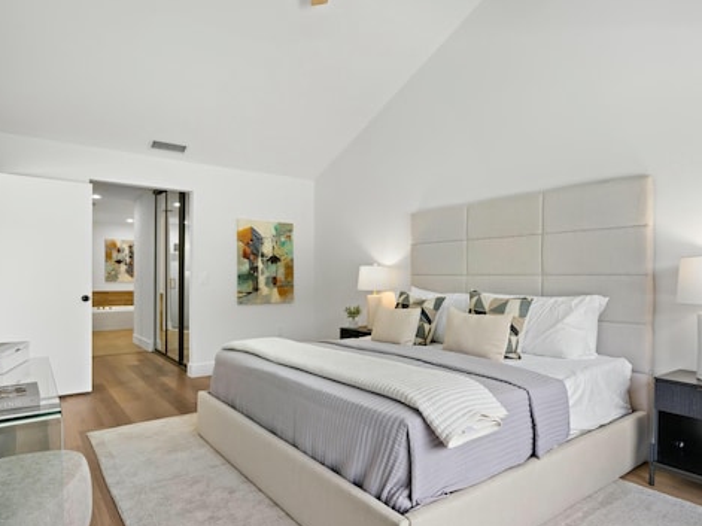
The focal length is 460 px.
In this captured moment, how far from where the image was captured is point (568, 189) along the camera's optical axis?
131 inches

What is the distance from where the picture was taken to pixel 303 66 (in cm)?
423

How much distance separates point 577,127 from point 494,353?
178 centimetres

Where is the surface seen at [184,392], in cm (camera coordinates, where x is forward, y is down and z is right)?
(444, 127, -163)

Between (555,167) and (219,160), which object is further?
(219,160)

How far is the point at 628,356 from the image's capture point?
295 cm

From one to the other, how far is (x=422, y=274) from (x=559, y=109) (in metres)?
1.80

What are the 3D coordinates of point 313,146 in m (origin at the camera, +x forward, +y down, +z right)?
(5.43, -1.35, -0.44)

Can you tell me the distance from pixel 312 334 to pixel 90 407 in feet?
8.99

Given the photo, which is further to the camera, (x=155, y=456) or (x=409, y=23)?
(x=409, y=23)

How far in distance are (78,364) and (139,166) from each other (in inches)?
81.5

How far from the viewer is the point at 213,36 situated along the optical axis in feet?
12.2

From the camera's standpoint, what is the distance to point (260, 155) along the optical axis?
209 inches

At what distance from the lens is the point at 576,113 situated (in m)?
3.36

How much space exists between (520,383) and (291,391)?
113 centimetres

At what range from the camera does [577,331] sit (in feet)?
9.71

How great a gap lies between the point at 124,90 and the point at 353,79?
6.81 ft

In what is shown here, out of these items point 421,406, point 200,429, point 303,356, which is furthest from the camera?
point 200,429

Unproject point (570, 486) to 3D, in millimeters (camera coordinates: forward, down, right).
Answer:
(2251, 1112, 1087)

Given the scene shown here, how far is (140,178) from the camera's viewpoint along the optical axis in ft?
15.7

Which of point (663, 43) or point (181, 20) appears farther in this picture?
point (181, 20)

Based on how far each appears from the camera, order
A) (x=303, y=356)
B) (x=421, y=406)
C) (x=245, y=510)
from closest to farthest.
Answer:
(x=421, y=406)
(x=245, y=510)
(x=303, y=356)

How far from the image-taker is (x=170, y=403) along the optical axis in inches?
161
